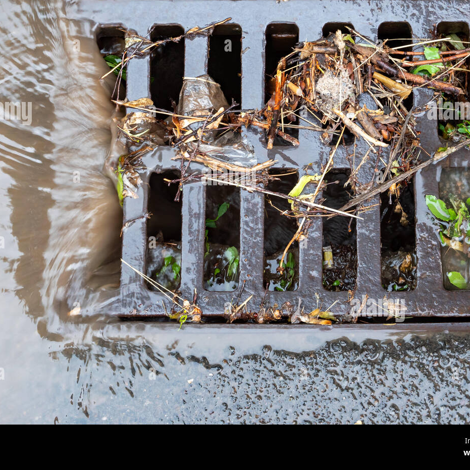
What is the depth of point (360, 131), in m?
0.951
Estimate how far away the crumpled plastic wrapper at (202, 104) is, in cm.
96.2
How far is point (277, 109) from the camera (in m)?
0.959
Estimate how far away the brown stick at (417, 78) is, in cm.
95.5
